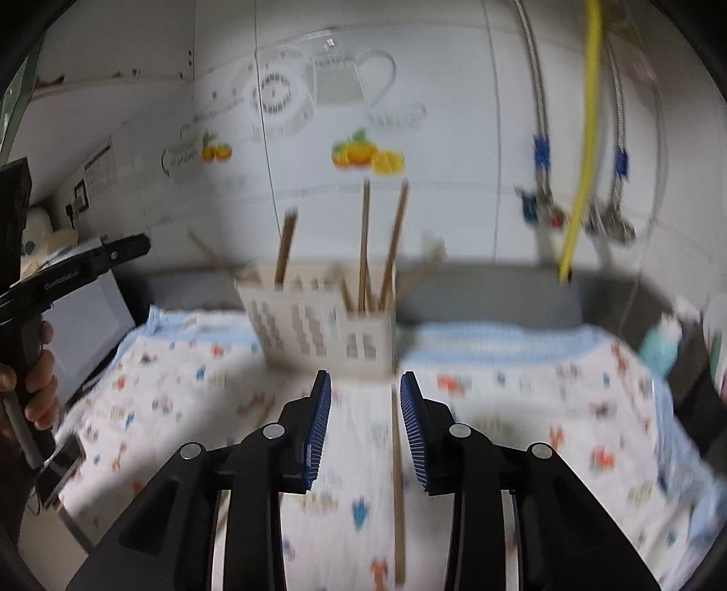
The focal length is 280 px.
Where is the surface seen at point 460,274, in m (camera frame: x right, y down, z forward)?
(0.143, -0.051, 0.388)

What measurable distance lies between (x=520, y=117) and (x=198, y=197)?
525mm

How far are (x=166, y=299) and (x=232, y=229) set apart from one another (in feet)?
0.850

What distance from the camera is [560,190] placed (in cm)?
30.4

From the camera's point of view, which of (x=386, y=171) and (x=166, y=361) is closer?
(x=386, y=171)

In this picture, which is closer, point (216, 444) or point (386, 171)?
point (216, 444)

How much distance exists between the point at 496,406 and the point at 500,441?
52 mm

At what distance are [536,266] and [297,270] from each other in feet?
1.167

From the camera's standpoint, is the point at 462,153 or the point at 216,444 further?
the point at 462,153

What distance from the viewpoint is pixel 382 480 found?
0.245 meters

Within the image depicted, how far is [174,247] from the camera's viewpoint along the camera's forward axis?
1.546 feet

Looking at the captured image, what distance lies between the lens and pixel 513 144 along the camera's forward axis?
290 mm

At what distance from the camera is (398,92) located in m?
0.282

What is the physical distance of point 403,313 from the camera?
439mm

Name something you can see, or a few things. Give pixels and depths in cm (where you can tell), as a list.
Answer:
- white slotted utensil holder (318, 328): 32.3 cm
- yellow hose (586, 137)
- patterned cloth (523, 409): 29.0 cm
- grey counter ledge (491, 296): 39.6 cm

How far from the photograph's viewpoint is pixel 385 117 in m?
0.305

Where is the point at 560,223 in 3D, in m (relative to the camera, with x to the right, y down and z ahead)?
(0.243, -0.105, 0.268)

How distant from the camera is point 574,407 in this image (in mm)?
272
